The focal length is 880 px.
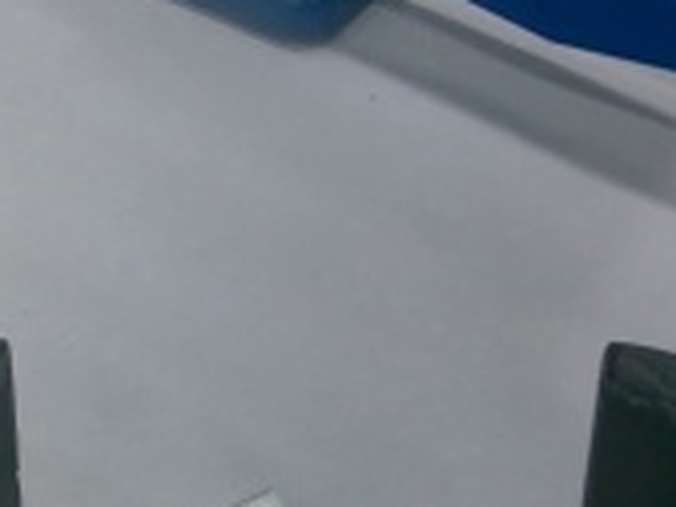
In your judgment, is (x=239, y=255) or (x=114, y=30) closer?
(x=239, y=255)

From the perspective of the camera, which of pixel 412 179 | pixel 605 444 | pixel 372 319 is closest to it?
pixel 605 444

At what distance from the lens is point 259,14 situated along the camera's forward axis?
0.629 feet

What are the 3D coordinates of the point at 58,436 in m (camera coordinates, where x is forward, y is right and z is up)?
(0.127, -0.042, -0.028)

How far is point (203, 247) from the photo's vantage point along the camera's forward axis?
0.155 metres

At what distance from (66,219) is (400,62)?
82 mm

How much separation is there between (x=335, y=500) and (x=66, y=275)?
6.0cm

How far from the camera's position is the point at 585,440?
0.462ft

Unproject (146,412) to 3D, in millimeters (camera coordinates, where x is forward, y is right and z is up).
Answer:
(132, -30, -25)

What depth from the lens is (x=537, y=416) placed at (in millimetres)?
142

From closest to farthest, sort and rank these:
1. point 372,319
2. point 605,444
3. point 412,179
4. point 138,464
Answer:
point 605,444, point 138,464, point 372,319, point 412,179

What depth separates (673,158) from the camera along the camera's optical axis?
18.7cm

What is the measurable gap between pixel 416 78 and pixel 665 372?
0.120 metres

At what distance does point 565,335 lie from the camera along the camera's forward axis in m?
0.154

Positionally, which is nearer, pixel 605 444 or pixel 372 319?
pixel 605 444

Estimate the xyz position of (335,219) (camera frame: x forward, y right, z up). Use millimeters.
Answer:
(163, -1, 6)

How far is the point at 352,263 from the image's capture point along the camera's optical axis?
157 mm

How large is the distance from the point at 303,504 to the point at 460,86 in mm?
103

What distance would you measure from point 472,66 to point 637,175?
42 mm

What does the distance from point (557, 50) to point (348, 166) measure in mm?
63

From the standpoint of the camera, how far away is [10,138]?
0.165m

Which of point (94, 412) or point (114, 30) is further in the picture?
point (114, 30)

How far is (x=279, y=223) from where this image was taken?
0.528ft
